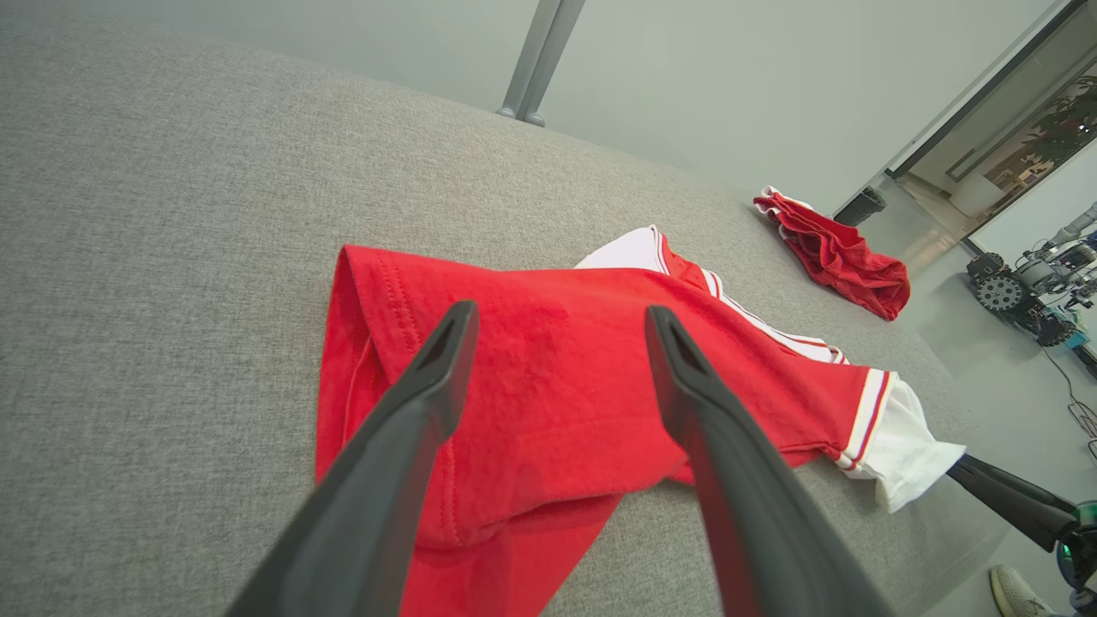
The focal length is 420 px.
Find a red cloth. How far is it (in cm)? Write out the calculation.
Position in the image: (866, 275)
Edges: (781, 225), (909, 295)
Size in the image = sqrt((909 - 781)^2 + (295 - 225)^2) = 146 px
True size ≈ 16.3 cm
Distance = focal length * true size / size in the image = 420 * 16.3 / 146 = 46.9 cm
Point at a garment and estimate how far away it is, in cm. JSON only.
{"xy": [561, 444], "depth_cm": 15.2}
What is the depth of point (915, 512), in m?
0.29
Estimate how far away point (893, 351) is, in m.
0.42
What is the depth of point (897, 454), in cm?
26.0
